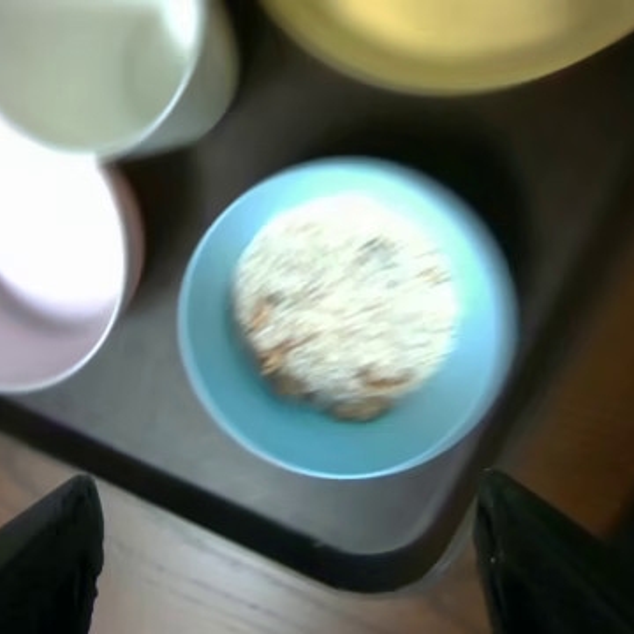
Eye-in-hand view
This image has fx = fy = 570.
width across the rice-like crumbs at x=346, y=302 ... 0.10 m
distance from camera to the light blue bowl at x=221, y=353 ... 0.24 m
